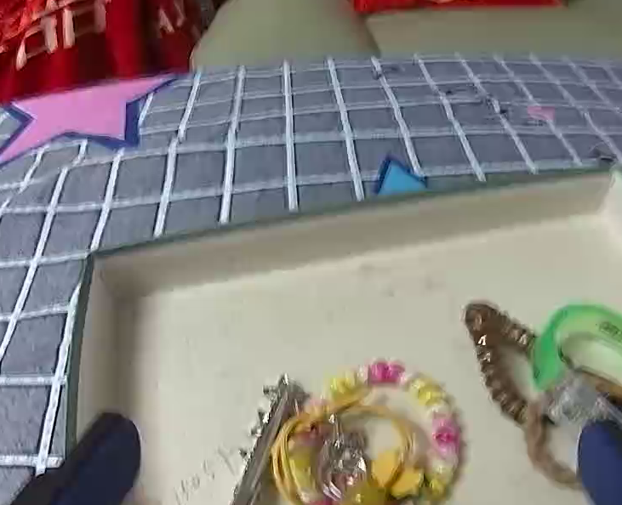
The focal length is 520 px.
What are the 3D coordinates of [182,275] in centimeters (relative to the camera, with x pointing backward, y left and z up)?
(-25.1, 6.3, -1.1)

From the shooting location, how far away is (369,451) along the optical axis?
188 millimetres

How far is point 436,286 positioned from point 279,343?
0.080m

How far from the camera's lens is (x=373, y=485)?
0.166 meters

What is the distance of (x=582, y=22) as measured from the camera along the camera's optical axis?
2.617ft

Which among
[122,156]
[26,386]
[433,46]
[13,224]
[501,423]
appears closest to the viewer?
[501,423]

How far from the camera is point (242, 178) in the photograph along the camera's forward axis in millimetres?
322

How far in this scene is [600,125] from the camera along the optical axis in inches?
14.13

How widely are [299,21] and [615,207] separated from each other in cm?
53.7

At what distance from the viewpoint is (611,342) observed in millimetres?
209

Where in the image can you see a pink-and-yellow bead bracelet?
[428, 434]

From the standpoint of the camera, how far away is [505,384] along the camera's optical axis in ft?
0.626

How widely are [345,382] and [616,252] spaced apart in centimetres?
17.5

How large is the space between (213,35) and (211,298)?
52.3cm

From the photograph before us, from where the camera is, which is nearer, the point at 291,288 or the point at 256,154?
the point at 291,288

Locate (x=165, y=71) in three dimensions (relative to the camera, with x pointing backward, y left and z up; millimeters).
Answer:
(-773, 233, 284)

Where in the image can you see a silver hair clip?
[262,463]

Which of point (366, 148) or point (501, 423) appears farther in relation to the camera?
point (366, 148)

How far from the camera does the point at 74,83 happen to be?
75.7 cm
